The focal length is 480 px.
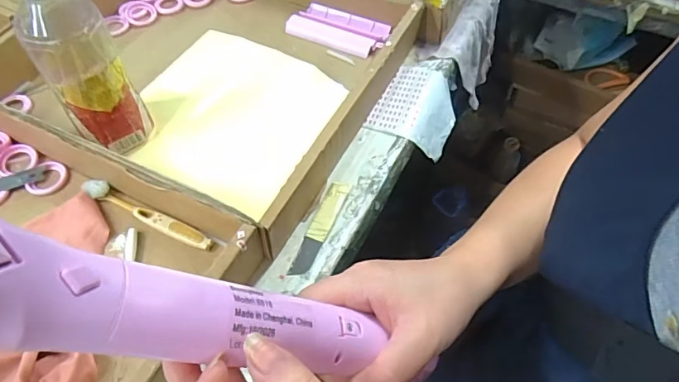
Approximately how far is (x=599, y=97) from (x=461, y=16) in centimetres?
41.9

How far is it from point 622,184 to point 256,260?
0.279 meters

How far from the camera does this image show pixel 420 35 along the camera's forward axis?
0.582m

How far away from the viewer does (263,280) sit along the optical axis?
40.5 centimetres

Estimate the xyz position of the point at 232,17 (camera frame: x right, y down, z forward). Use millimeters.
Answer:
(-136, -220, 601)

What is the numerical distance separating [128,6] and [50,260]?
539mm

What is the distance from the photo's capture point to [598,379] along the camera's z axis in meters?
0.232

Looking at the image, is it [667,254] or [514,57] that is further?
[514,57]

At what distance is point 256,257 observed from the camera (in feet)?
1.339

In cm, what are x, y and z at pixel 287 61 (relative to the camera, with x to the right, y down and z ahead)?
(-5.8, -14.6, 53.6)

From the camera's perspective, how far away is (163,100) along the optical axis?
0.509 m

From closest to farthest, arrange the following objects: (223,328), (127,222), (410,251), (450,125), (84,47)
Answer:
(223,328)
(84,47)
(127,222)
(450,125)
(410,251)

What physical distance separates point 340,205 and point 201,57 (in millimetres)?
249

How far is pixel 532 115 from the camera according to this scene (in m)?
0.912

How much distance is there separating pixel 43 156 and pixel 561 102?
84.3cm

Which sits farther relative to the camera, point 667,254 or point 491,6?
point 491,6

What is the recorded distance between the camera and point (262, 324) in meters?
0.215

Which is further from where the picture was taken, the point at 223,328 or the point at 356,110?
the point at 356,110

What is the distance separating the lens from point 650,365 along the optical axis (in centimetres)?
21.2

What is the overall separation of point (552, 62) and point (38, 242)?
0.976 metres

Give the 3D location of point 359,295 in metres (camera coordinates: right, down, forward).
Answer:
(0.012, 0.060, 0.271)

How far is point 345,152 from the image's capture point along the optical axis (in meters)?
0.487

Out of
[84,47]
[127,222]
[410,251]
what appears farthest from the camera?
[410,251]
